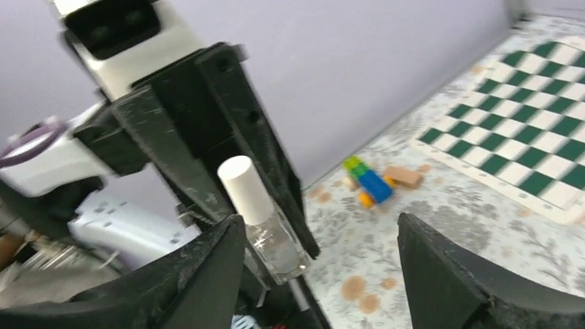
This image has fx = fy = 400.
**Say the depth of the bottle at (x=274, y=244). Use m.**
about 0.190 m

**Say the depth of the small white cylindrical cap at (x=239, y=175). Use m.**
about 0.168 m

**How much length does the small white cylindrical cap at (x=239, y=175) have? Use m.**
about 0.033 m

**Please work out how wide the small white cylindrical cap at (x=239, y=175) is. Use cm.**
about 1.5 cm

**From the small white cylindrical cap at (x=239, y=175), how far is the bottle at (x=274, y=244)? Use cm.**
about 4.1 cm

